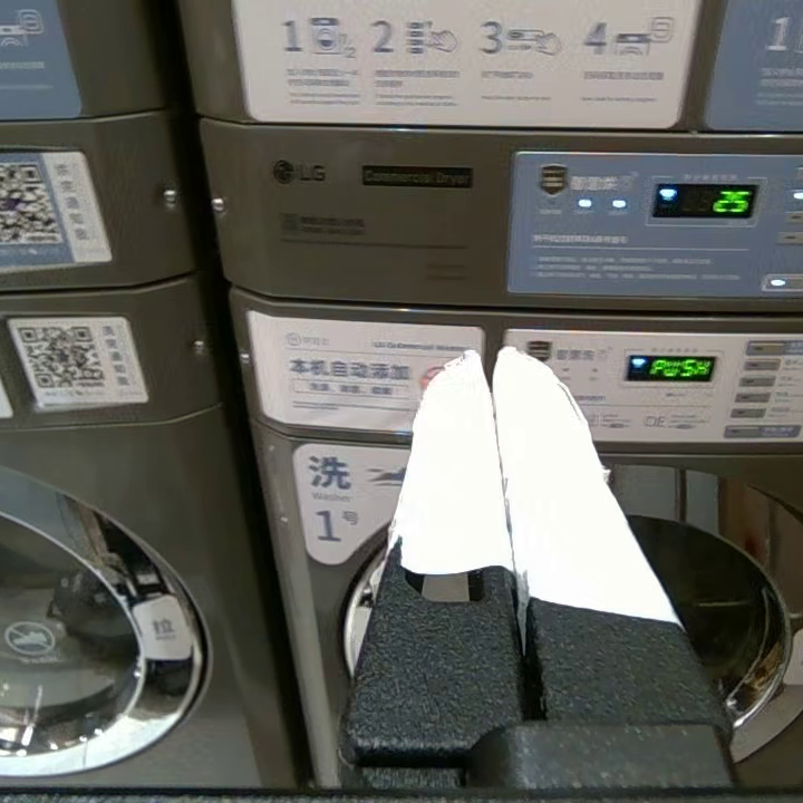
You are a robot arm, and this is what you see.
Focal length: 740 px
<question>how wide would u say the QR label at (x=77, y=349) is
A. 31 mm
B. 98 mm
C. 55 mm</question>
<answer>B.</answer>
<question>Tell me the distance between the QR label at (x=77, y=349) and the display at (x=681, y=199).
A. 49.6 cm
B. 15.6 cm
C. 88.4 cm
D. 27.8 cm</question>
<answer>A.</answer>
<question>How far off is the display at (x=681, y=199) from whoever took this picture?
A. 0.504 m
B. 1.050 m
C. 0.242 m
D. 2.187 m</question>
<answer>A.</answer>
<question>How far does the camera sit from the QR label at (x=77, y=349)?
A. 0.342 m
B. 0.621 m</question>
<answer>B.</answer>
